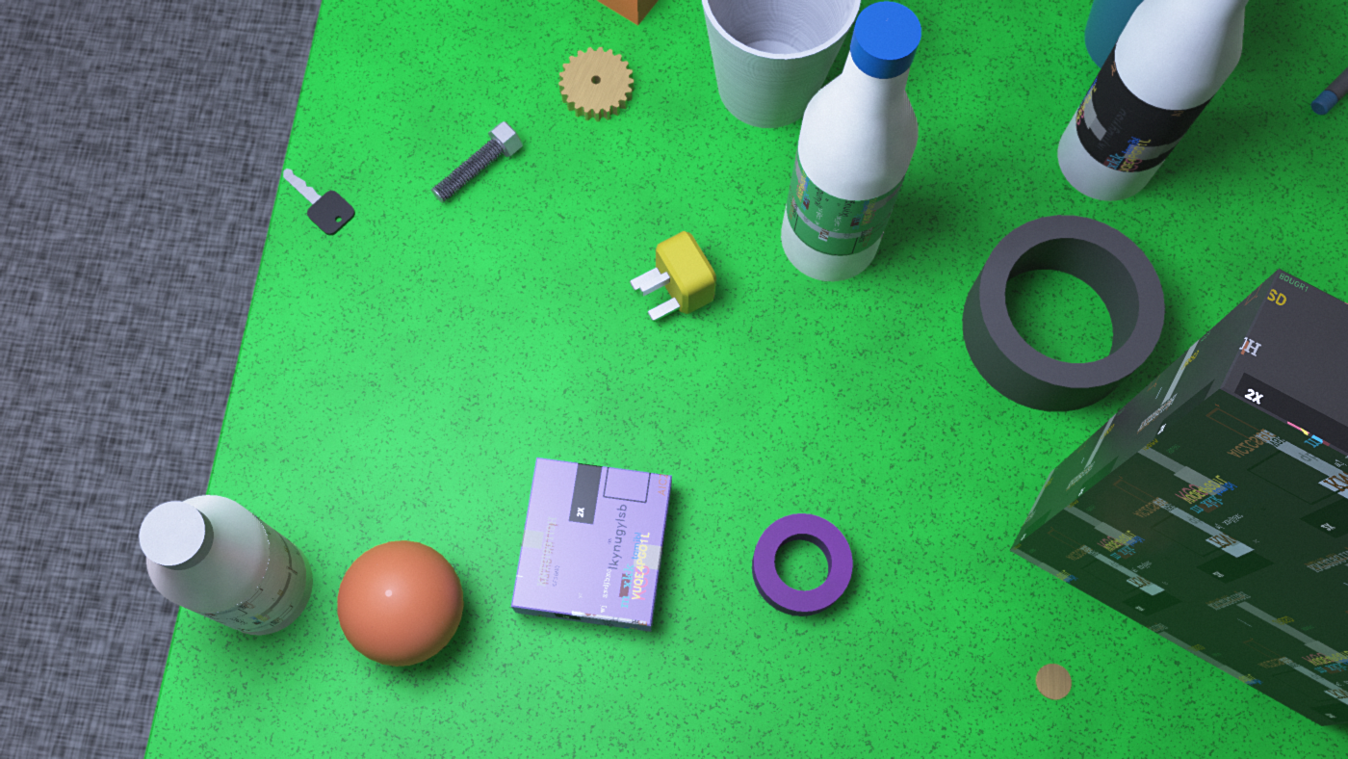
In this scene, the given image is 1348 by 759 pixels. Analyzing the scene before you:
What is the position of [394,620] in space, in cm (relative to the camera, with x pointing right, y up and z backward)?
(-14.4, -12.4, -70.5)

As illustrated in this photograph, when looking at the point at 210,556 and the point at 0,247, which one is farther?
the point at 0,247

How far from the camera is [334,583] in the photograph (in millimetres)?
774

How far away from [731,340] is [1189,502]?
12.14 inches

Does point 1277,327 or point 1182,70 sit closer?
point 1277,327

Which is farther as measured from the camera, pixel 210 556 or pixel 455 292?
pixel 455 292

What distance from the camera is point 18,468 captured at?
168.1 cm

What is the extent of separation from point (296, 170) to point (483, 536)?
26.2cm

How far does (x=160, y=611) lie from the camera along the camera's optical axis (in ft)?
5.347

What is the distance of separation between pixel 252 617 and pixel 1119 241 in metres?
0.522

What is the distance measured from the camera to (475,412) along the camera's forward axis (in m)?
0.805

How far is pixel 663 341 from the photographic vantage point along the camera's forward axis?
0.819 m

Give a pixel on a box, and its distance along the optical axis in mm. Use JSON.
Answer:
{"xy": [592, 544], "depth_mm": 755}

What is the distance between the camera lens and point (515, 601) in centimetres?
74.6

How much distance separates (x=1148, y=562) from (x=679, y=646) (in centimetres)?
25.4

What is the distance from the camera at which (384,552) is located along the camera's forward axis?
28.44 inches

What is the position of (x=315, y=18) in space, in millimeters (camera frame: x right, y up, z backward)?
(-490, 492, -1874)

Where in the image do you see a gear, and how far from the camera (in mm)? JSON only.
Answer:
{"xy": [596, 84], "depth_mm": 858}

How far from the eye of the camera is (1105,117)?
777 mm
